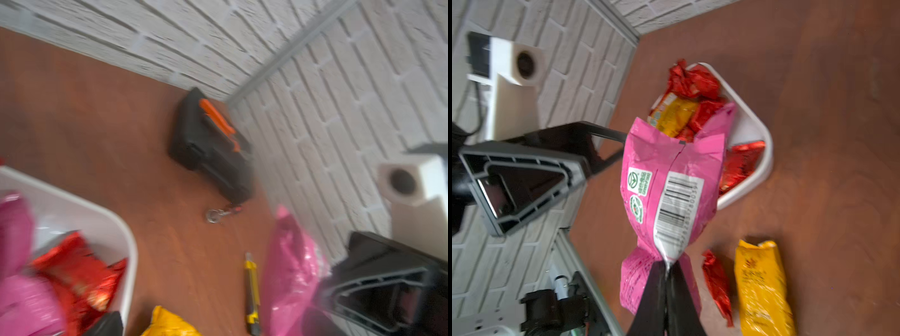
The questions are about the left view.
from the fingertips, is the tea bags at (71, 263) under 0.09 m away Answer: No
